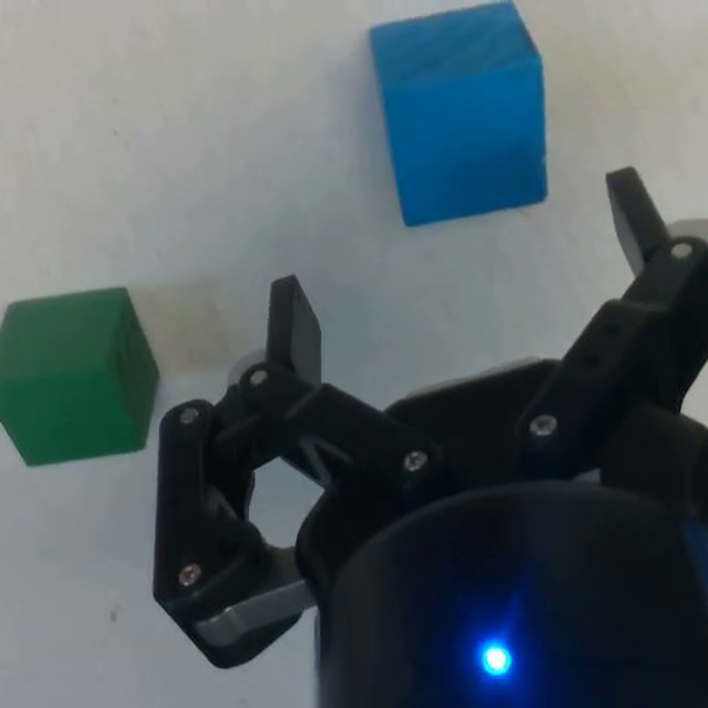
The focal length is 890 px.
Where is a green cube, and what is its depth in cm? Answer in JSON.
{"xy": [70, 376], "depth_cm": 34.0}
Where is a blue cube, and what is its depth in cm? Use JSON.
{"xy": [459, 74], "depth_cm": 27.0}
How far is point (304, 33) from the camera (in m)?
0.308
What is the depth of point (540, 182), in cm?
29.2
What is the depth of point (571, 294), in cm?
38.7
